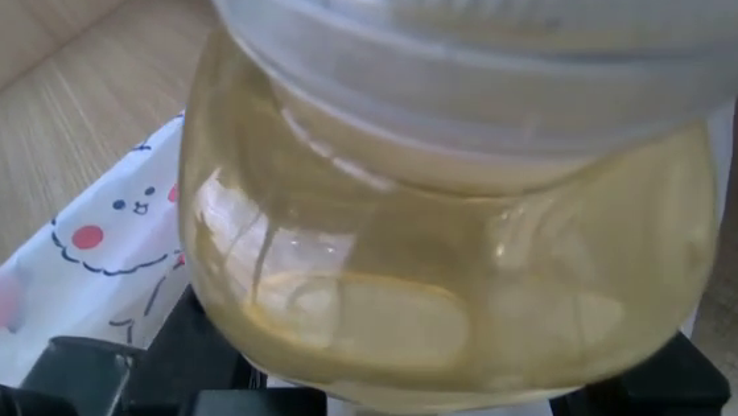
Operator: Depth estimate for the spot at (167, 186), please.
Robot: roughly 17.7 cm
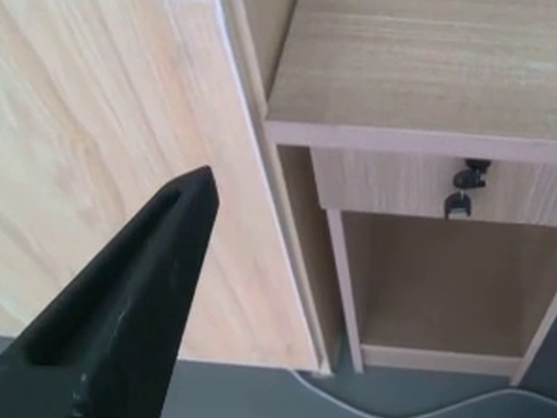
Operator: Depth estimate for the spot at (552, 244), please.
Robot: roughly 73.6 cm
